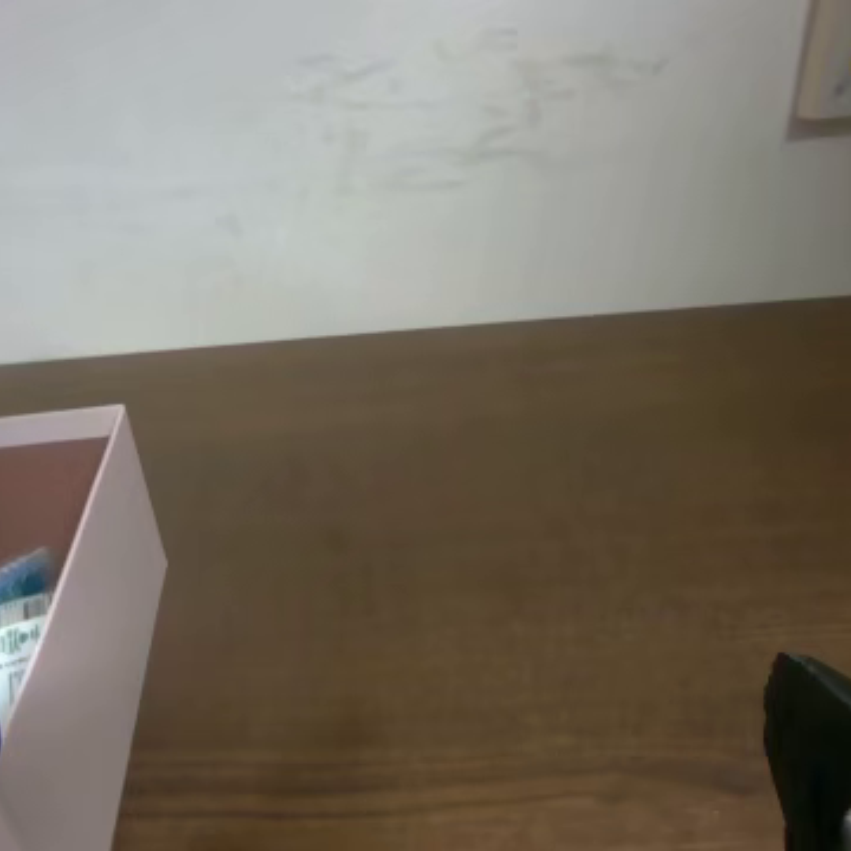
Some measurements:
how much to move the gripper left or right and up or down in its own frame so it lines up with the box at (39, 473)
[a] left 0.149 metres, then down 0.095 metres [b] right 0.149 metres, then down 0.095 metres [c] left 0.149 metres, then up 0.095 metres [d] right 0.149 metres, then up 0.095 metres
a

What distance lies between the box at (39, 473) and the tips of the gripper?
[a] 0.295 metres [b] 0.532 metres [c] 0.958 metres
a

